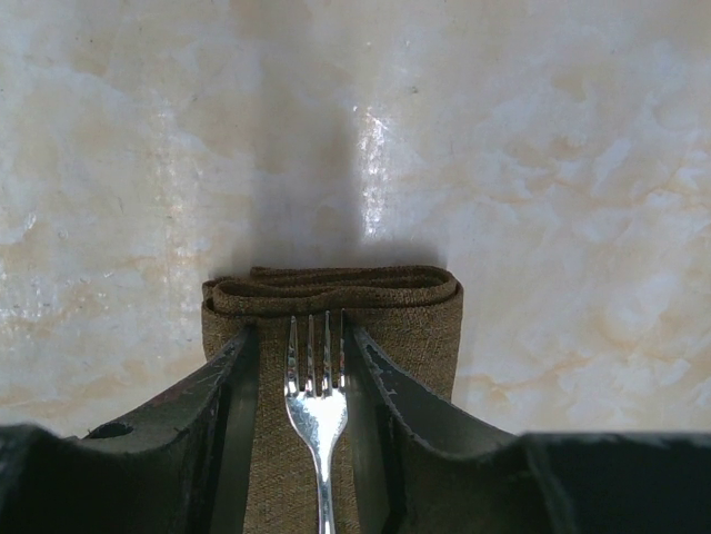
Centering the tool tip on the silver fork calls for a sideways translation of 0.4cm right.
